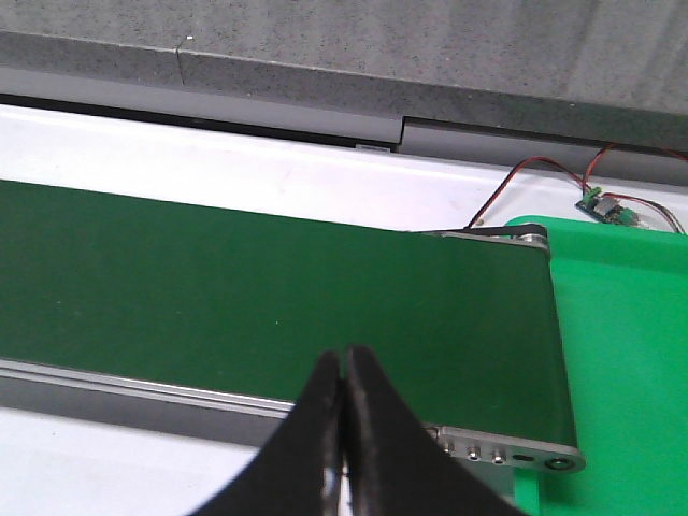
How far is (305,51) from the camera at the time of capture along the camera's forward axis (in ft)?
1.733

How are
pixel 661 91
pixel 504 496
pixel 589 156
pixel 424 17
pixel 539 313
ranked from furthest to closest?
pixel 424 17
pixel 589 156
pixel 661 91
pixel 539 313
pixel 504 496

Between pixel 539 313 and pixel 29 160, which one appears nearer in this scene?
pixel 539 313

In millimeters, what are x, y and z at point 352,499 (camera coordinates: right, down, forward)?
(2, 46, 97)

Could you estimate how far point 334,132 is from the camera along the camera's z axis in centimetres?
58.1

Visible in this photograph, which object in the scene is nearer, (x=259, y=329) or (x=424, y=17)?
(x=259, y=329)

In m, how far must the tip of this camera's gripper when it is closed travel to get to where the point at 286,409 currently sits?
0.199

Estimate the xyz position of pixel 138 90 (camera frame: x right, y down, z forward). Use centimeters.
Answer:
(-21.5, -16.4, 56.6)

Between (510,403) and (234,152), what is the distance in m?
0.380

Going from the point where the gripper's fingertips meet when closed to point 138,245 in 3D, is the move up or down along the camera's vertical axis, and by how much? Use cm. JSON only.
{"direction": "up", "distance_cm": 3.2}

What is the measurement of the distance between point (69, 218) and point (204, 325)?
0.143 meters

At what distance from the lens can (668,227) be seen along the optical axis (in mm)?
517

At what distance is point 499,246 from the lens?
1.292 ft

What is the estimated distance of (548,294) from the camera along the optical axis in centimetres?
36.6

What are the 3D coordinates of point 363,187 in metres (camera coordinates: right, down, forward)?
(0.024, -0.059, 0.536)

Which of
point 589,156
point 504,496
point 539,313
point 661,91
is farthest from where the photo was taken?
point 589,156

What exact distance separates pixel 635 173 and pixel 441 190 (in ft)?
0.696

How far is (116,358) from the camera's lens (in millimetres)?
316

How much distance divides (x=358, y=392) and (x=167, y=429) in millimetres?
299

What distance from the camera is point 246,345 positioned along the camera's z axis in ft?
1.073

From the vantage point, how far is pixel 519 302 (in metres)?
0.359

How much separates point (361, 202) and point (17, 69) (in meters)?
0.379

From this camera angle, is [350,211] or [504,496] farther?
[350,211]

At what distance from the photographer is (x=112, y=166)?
1.759ft

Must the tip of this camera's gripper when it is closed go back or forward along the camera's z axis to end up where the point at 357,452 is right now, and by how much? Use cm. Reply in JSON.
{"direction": "back", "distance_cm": 3.0}

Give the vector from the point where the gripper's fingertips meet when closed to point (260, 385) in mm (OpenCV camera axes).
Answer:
(-50, 50, 194)
